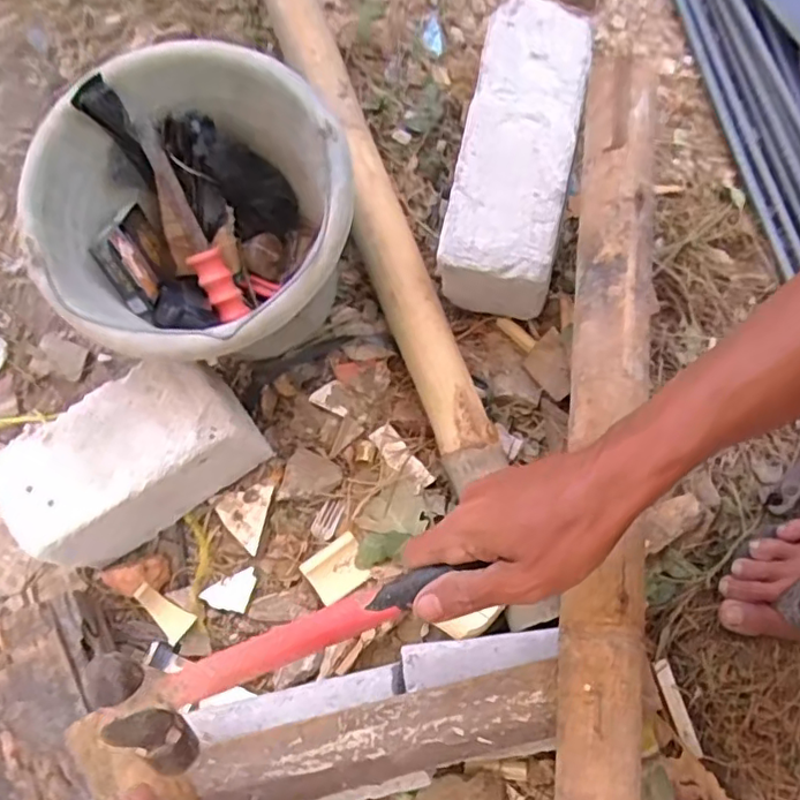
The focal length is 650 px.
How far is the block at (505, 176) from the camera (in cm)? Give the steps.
Opposite edges: (546, 0), (485, 313)
Physical size: about 29.7 cm
Apparent size = sqrt((546 - 485)^2 + (313 - 0)^2) = 319 px
Depth = focal length * physical size / apparent size = 650 * 29.7 / 319 = 60.5 cm
